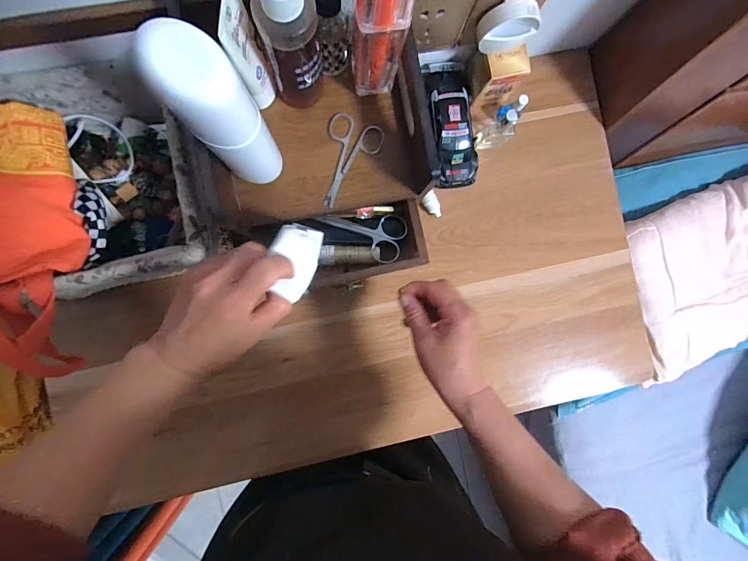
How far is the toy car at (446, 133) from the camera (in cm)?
49.0
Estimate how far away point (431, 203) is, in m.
0.484
